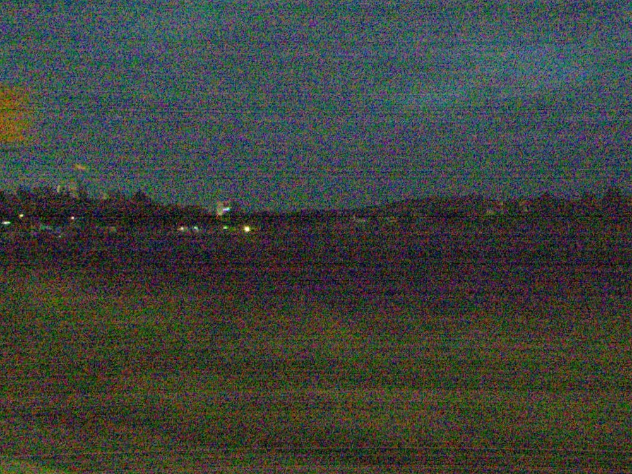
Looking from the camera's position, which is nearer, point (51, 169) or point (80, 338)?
point (80, 338)

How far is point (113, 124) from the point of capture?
286 inches

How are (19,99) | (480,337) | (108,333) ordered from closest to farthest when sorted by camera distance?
(108,333) → (19,99) → (480,337)

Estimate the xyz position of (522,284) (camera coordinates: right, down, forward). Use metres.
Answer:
(6.77, 1.51, 19.67)

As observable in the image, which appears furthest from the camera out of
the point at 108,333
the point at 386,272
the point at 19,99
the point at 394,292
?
the point at 386,272

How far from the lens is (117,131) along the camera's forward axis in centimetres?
736

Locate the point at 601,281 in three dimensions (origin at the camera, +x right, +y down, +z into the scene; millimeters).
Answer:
(9405, 1401, 19563)

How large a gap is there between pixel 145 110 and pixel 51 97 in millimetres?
962

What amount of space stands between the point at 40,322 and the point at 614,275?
760 inches

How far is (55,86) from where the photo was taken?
23.1 ft

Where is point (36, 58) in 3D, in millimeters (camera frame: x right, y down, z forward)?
(-2941, -1830, 6903)

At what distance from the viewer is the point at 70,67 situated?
278 inches

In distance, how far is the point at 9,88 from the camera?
22.8 ft

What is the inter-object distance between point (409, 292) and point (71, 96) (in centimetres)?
1364

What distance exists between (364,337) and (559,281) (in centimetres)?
1087

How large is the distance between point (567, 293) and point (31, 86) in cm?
1425

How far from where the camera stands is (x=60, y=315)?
18.9ft

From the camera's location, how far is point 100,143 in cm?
722

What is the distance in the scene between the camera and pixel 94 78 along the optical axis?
7.29m

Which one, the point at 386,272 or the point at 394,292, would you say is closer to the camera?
the point at 394,292

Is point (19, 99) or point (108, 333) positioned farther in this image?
point (19, 99)

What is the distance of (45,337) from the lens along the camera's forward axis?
5648 mm

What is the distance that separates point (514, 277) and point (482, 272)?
2711mm
